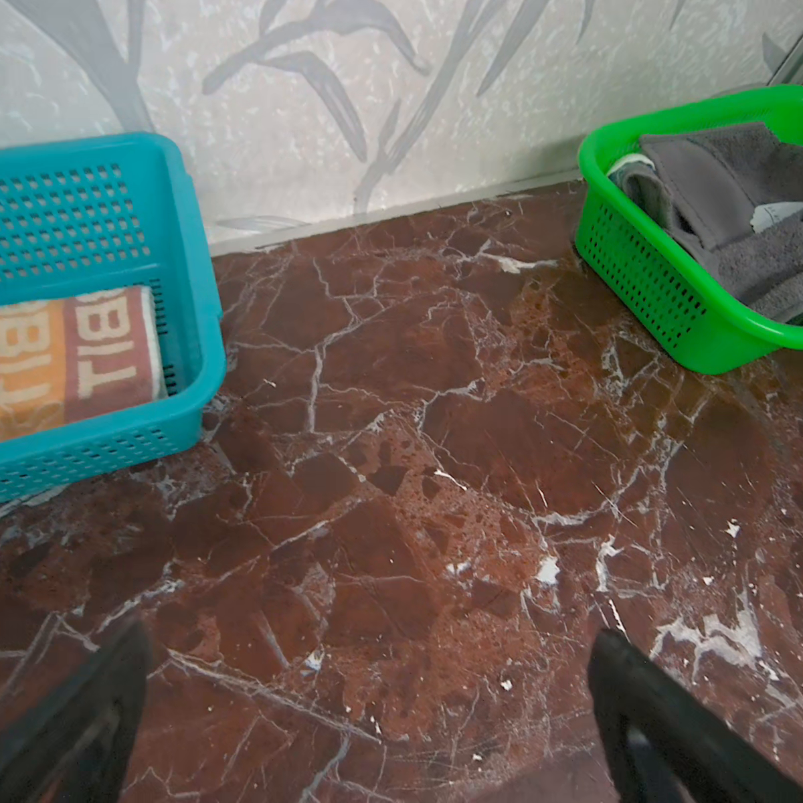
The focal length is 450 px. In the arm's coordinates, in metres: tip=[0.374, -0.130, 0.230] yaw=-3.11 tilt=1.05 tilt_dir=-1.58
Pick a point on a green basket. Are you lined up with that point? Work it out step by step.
Green basket: at (714, 336)
Where the gripper would land if it went straight down: (335, 701)
Gap right in the image ~ 0.305 m
Gap up in the image ~ 0.236 m
Image right, in the arm's axes = (cos(yaw), sin(yaw)) = (cos(-3.11), sin(-3.11)) = (-1.000, -0.032)
Image up, in the arm's axes = (-sin(yaw), cos(yaw)) = (0.032, -1.000)
Move = gap right * image right + gap up * image up = 0.305 * (-1.000, -0.032) + 0.236 * (0.032, -1.000) = (-0.297, -0.246) m
Target = tip + move = (0.374, -0.130) + (-0.297, -0.246) = (0.077, -0.376) m
Length of the move = sqrt((-0.297)**2 + (-0.246)**2) = 0.386 m
Lined up (within 0.02 m)? 0.386 >= 0.02, so no
